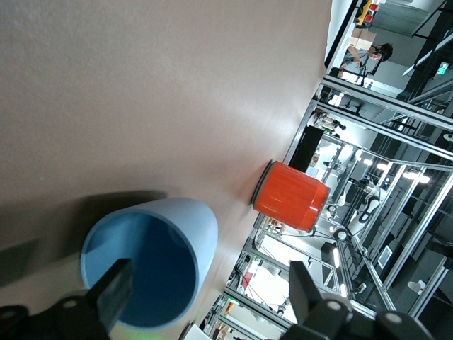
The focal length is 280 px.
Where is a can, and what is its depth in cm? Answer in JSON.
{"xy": [289, 195], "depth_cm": 83.3}
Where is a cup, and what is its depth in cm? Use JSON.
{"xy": [152, 265], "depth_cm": 23.3}
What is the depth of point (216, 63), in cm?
24.0
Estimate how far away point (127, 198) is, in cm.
20.0
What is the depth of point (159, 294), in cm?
21.3
